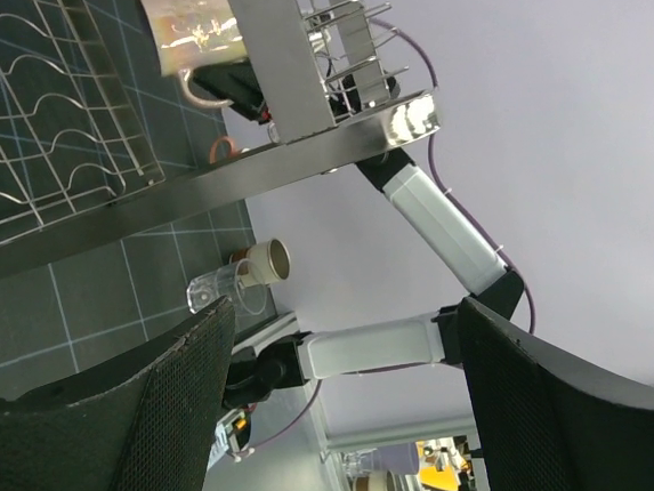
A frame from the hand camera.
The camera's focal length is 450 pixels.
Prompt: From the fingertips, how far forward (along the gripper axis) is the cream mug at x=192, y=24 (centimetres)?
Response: 39.8 centimetres.

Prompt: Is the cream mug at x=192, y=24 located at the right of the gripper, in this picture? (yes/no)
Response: No.

